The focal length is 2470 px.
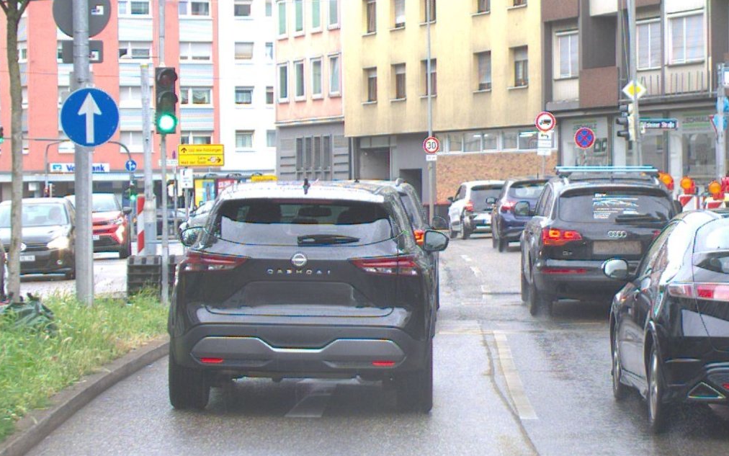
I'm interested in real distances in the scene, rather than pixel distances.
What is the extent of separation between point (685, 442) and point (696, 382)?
1.49ft

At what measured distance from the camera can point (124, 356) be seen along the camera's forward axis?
20.0 meters

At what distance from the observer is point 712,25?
71.9 m

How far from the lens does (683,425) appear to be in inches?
595

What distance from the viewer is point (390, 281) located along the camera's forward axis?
1618cm

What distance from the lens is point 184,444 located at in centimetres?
1504

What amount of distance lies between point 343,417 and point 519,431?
1.32 m

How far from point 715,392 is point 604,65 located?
2540 inches

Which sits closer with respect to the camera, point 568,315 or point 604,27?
point 568,315

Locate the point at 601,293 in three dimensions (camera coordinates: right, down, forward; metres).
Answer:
(2.75, 0.76, 28.70)

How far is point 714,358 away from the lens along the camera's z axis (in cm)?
1483

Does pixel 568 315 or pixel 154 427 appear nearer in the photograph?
pixel 154 427

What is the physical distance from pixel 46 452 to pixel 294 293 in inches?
108

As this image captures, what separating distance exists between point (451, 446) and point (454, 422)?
4.81ft

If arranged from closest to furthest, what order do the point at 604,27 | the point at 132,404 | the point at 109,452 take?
1. the point at 109,452
2. the point at 132,404
3. the point at 604,27

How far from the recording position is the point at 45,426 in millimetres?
14700

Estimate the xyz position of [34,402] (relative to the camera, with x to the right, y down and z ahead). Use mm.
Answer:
(-2046, 1074, 15283)

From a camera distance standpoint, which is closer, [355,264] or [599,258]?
[355,264]

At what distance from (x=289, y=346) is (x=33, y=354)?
277 cm

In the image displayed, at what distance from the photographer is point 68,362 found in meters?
18.1

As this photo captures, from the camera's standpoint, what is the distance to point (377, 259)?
16245mm

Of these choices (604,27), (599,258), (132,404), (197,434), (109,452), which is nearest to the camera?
(109,452)

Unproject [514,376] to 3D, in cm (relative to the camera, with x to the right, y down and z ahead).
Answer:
(127, 124, 2082)
